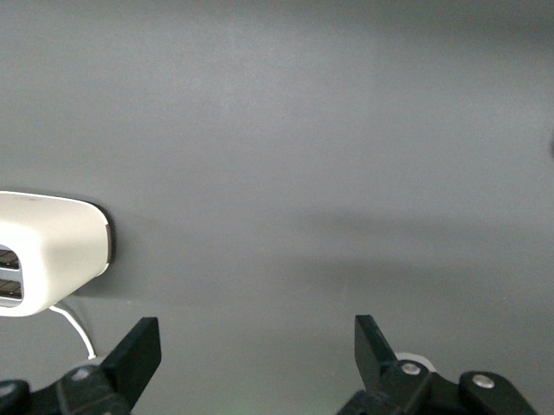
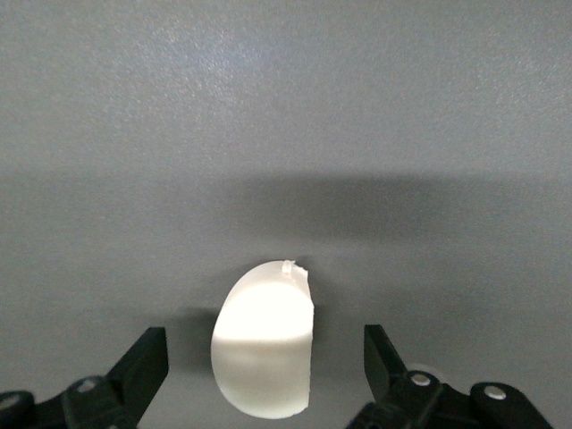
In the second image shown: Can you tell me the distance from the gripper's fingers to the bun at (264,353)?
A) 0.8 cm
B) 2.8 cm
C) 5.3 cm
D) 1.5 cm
B)
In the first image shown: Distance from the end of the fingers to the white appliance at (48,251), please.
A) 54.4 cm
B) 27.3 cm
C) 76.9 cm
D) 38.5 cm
D)
